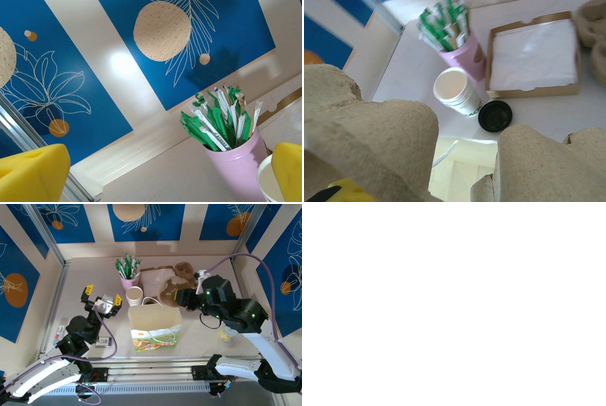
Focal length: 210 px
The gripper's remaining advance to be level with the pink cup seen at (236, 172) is 18.5 centimeters.
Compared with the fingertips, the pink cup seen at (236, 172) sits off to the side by 12.2 centimeters to the right.
